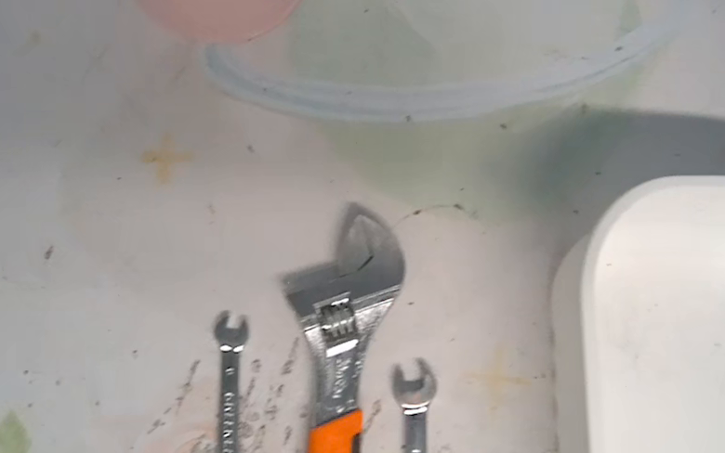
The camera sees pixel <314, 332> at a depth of 28.7 cm.
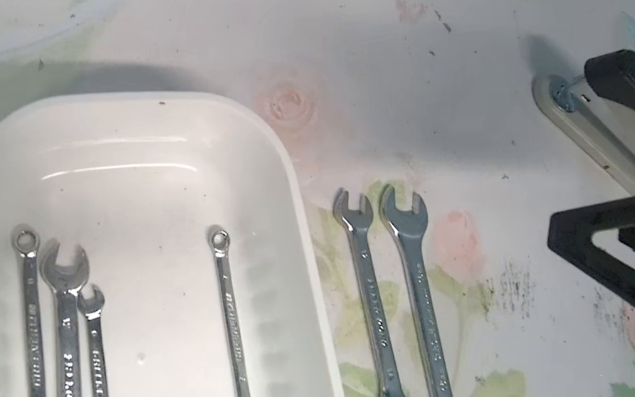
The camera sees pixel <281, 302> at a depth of 28.1 cm.
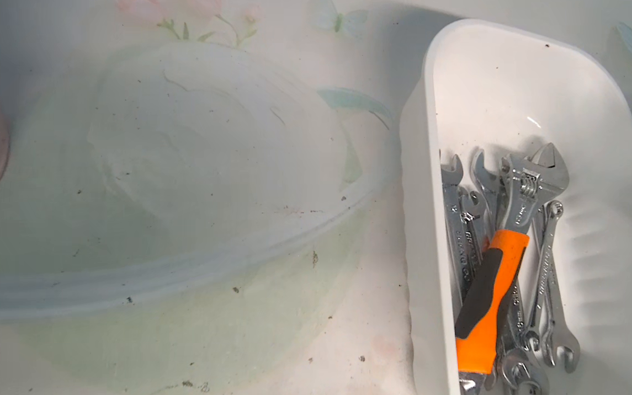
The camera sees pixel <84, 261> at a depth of 20.9 cm.
